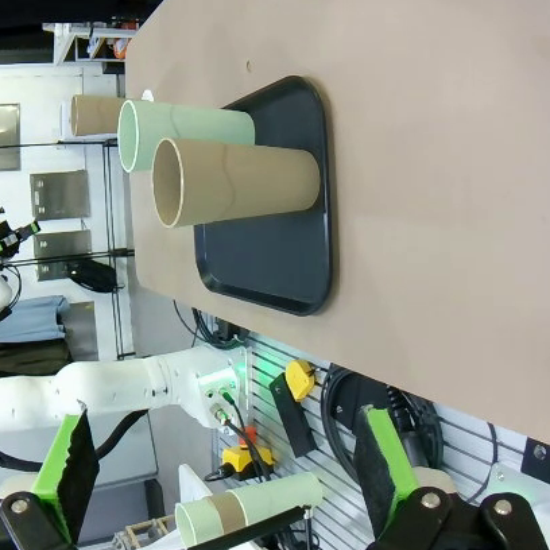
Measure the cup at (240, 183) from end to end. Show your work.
Real size ≈ 17.2 cm
Opposite edges: (153, 183), (320, 183)
Size in the image = 320 - 153 = 167 px
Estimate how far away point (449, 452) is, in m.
0.54
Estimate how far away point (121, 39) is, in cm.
305.2
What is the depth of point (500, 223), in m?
0.31
